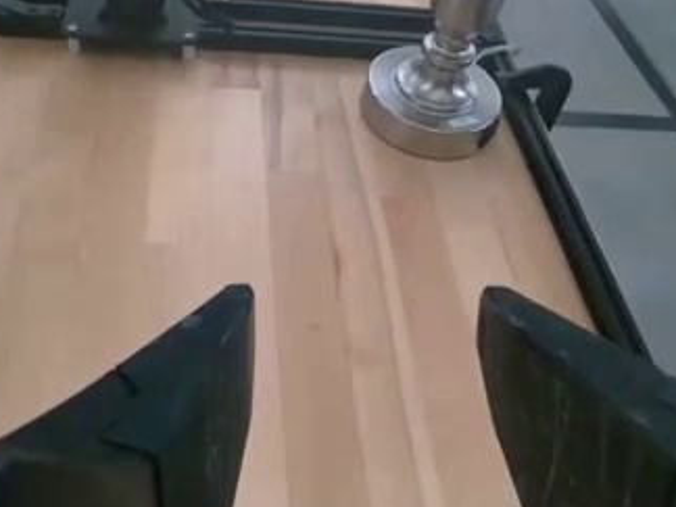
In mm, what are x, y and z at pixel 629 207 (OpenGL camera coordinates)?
(791, 128, -1886)

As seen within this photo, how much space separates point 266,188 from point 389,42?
0.779 feet

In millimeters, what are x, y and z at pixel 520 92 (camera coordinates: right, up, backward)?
(176, 157, -662)

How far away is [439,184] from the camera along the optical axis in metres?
0.59

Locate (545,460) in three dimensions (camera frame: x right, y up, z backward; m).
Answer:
(0.027, -0.027, -0.091)

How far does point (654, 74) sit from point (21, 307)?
2397 mm

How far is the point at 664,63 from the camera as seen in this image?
7.908 feet

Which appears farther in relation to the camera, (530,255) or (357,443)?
(530,255)

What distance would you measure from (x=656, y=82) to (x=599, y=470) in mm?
2553

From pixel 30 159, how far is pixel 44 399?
213 mm

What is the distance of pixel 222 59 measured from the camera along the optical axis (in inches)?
25.56

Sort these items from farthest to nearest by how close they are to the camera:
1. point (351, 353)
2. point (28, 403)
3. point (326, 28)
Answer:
point (326, 28)
point (351, 353)
point (28, 403)

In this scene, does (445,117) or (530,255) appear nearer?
(530,255)

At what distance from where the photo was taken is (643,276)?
5.666ft

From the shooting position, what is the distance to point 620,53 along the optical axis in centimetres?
240.6

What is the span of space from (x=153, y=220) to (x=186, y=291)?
71 mm

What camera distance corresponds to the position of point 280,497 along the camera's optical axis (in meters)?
0.40

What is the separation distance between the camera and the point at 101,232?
49.3 centimetres

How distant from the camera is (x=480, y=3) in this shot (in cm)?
53.5

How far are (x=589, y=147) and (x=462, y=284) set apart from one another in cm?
167.3

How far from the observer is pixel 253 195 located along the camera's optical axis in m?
0.55

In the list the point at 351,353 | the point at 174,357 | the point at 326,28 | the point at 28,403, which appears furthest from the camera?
the point at 326,28

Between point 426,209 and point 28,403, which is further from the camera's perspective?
point 426,209
